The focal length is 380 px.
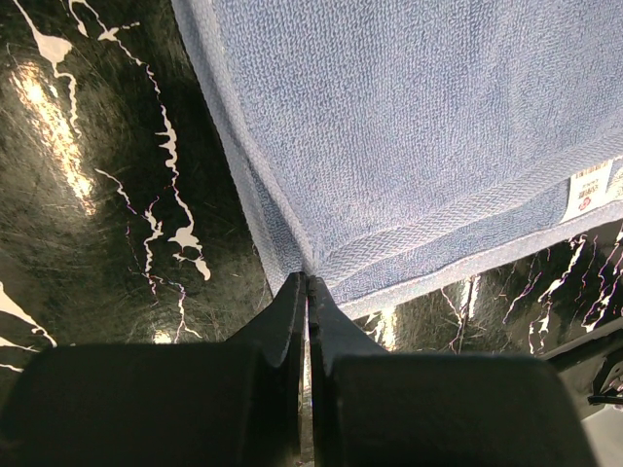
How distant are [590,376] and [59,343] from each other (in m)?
0.440

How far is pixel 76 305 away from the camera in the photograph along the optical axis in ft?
0.464

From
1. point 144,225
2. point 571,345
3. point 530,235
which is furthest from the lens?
point 571,345

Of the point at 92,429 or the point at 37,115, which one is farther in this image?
the point at 37,115

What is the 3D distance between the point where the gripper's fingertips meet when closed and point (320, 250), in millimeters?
21

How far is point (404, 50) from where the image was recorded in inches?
5.32

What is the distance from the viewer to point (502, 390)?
32 millimetres

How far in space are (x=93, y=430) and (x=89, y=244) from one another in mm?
120

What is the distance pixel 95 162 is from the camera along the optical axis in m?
0.120

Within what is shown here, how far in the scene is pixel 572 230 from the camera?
228 millimetres

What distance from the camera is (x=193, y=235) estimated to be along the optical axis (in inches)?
5.71

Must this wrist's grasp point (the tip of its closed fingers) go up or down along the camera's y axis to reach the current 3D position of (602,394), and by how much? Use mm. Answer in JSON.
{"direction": "down", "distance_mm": 142}

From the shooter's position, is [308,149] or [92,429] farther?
[308,149]

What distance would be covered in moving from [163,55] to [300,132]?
0.050 meters

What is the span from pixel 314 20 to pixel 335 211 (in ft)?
0.230

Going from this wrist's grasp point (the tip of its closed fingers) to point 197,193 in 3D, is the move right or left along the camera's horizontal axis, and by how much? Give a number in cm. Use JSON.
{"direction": "left", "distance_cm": 4.0}

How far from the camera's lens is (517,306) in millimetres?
257

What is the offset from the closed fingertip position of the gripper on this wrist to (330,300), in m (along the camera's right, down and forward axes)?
(0.007, 0.000, -0.036)

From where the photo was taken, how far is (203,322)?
6.58 inches

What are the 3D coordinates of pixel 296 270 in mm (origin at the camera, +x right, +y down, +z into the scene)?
(-7, 15, 167)

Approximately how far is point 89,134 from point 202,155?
3.5 cm

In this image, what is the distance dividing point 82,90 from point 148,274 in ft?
0.223

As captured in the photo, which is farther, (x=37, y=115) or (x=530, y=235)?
(x=530, y=235)

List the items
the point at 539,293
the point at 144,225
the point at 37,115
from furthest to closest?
the point at 539,293 > the point at 144,225 > the point at 37,115

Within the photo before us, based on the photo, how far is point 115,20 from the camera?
0.105m

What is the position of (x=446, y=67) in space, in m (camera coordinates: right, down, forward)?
(0.051, -0.065, 0.143)

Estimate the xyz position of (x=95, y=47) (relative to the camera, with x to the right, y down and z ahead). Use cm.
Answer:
(-6.1, -5.4, 10.6)
